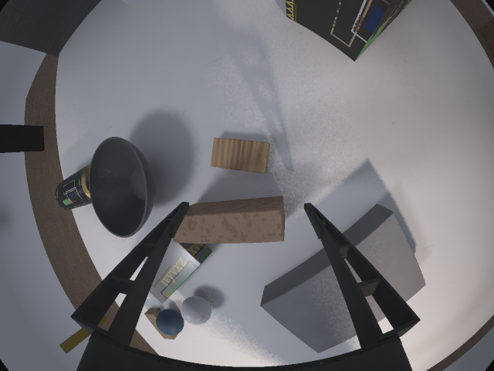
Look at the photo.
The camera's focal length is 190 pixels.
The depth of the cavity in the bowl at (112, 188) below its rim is 4.8cm.
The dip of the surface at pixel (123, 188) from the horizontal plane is 48 deg.
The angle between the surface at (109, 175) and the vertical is 34 deg.
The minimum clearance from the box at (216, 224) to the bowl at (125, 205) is 2.6cm.
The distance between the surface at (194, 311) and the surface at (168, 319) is 6.3cm.
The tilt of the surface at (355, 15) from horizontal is 90 deg.
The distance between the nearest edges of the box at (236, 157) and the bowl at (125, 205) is 5.8cm.
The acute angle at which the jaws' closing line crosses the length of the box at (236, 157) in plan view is 6 deg.
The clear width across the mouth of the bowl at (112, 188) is 10.3cm.
